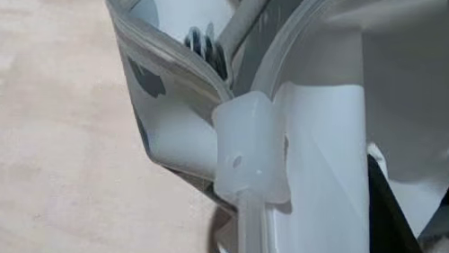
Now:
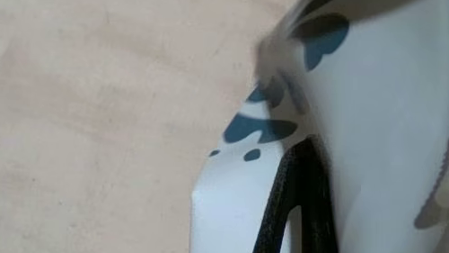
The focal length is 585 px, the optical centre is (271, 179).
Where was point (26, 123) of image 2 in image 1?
[32, 123]
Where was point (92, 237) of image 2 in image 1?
[91, 212]
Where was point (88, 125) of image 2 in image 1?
[85, 119]
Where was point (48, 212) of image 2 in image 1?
[54, 195]
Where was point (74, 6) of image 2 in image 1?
[70, 20]
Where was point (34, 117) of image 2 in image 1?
[39, 117]
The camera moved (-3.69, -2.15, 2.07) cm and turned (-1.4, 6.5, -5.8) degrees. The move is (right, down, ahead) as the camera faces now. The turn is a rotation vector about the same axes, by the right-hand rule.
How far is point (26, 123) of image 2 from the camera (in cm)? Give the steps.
Same point in image 1: (32, 123)
Lens distortion: small
With the camera's turn undone = (32, 123) rotated by (1.4, -6.5, 5.8) degrees = (-42, 76)
Parallax in x = -42 − 26 = -68 px
Pixels from centre = -42 − 271 = -313 px
Depth = (focal length × move right − pixels from centre × move ahead) / parallax = (585 × (-3.69) − (-313) × 2.07) / (-68) = (-2158.65 − (-647.91)) / (-68) = -1510.74 / (-68) = 22.2 cm
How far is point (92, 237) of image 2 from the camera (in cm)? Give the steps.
Same point in image 1: (91, 212)
Lens distortion: small
With the camera's turn undone = (91, 212) rotated by (1.4, -6.5, 5.8) degrees = (14, 176)
Parallax in x = 14 − 92 = -78 px
Pixels from centre = 14 − 271 = -257 px
Depth = (focal length × move right − pixels from centre × move ahead) / parallax = (585 × (-3.69) − (-257) × 2.07) / (-78) = (-2158.65 − (-531.99)) / (-78) = -1626.66 / (-78) = 20.9 cm
